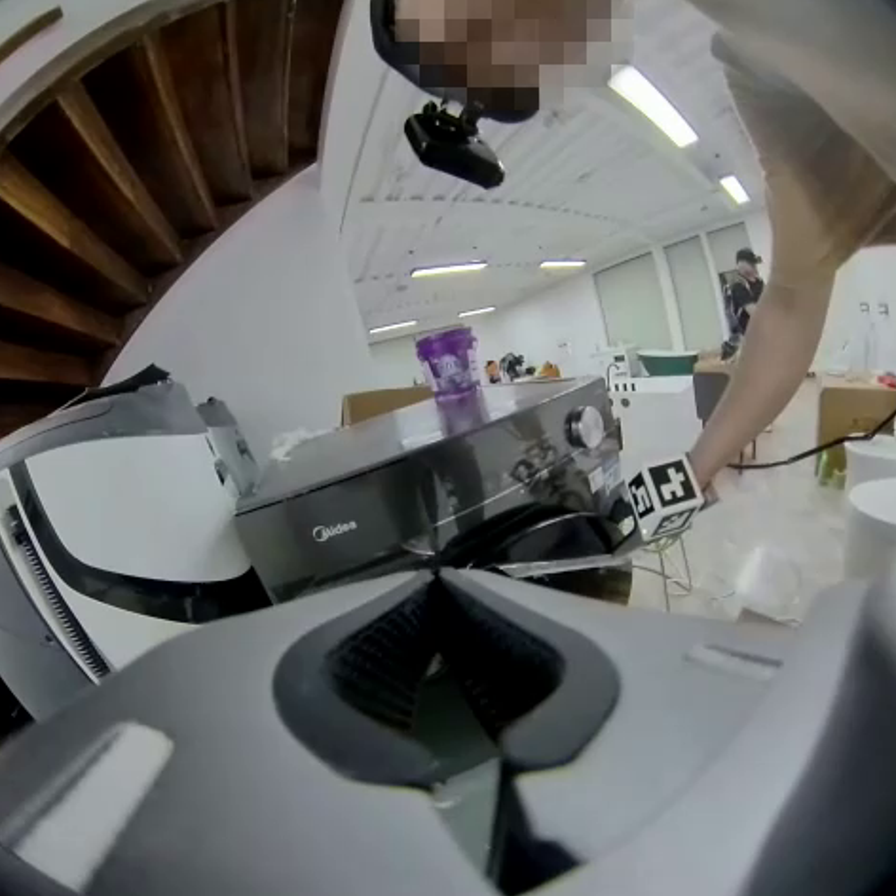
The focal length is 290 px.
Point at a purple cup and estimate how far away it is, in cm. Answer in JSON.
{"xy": [445, 361], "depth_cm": 70.8}
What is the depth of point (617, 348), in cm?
477.7
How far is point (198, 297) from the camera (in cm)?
123.7
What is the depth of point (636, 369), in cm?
462.6
